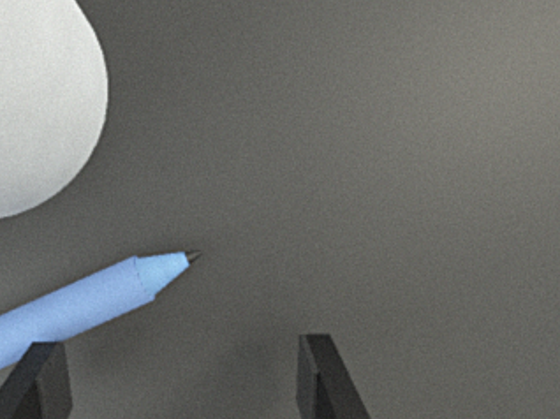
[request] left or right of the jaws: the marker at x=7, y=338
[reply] left
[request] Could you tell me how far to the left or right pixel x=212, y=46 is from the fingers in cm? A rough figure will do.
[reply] right: 1
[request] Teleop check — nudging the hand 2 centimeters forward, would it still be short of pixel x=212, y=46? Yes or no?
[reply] yes
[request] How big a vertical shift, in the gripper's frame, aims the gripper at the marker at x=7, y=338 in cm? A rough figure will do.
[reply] up: 1
